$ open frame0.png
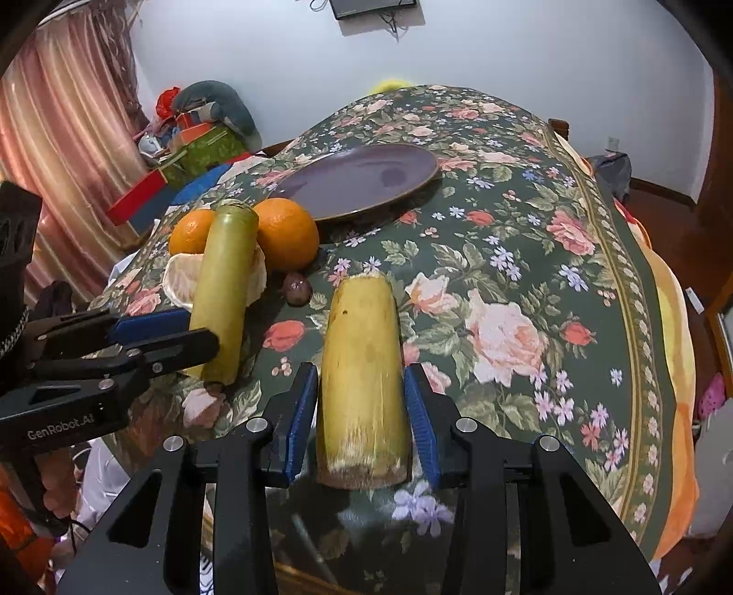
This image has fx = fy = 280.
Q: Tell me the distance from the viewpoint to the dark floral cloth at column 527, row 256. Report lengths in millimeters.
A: Maybe 180mm.
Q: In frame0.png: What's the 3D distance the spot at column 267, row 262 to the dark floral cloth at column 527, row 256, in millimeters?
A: I'd say 193mm.
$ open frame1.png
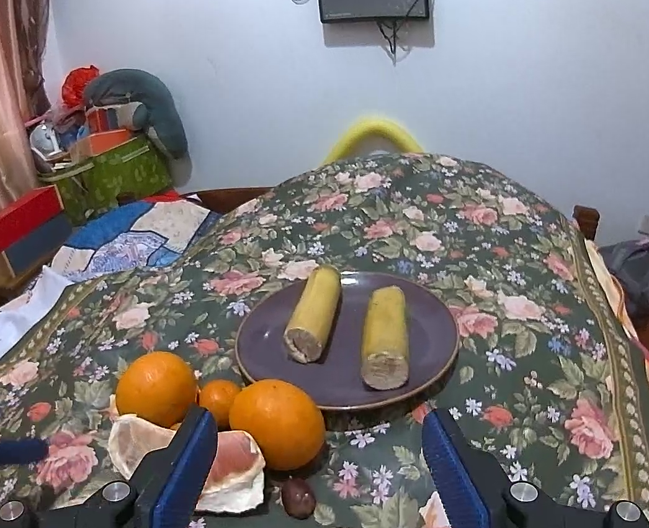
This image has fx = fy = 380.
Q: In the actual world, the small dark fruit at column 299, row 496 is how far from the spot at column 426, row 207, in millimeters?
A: Close to 485mm.
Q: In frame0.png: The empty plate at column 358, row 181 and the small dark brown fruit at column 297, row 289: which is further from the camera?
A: I'd go with the empty plate.
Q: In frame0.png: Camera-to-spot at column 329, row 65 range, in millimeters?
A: It's roughly 1087mm from the lens.
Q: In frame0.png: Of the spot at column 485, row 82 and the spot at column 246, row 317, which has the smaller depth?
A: Looks like the spot at column 246, row 317.
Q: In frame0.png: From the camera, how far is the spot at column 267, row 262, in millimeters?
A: Around 201mm.
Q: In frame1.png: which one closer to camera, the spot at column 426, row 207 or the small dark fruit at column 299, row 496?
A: The small dark fruit at column 299, row 496 is in front.
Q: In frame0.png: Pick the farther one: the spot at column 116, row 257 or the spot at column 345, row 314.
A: The spot at column 116, row 257 sits farther back.
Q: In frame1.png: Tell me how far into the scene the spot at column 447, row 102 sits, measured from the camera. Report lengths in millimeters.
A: I'd estimate 1344mm.
